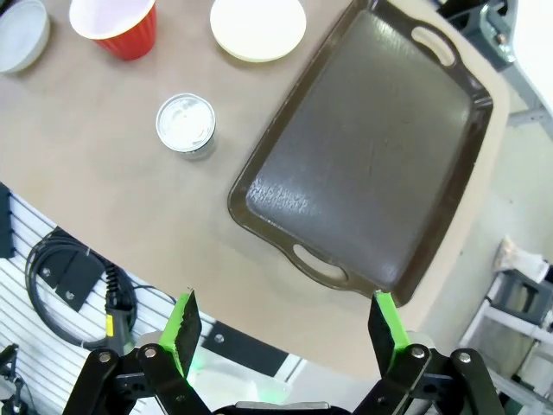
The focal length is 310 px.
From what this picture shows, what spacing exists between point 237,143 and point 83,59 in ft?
0.814

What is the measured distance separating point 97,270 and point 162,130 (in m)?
0.352

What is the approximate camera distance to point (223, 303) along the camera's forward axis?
0.387m

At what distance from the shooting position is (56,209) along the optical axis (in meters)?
0.339

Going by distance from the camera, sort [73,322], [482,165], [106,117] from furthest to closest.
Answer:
[73,322], [482,165], [106,117]

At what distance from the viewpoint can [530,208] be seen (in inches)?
63.03

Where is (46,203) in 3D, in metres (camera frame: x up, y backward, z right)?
(0.014, -0.335, -0.305)

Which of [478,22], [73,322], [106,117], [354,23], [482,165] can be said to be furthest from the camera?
[478,22]

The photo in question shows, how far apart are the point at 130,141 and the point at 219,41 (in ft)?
0.531

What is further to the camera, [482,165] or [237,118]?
[482,165]

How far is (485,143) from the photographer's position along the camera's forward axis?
442 millimetres

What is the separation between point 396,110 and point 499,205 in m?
1.621

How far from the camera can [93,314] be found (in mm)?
489

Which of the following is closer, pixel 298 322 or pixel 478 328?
pixel 298 322

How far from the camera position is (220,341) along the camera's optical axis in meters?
0.522

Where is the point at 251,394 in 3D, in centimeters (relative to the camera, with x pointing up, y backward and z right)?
(-33.1, -50.8, -4.6)

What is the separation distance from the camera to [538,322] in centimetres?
114.7

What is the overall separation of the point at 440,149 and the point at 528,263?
1.519 meters

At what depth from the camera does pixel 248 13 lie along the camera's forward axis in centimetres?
31.9

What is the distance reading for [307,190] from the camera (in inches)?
15.31

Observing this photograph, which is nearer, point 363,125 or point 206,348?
point 363,125

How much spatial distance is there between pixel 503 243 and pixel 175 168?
1912 millimetres

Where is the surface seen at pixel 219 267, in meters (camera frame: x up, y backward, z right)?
(-0.067, -0.382, -0.071)
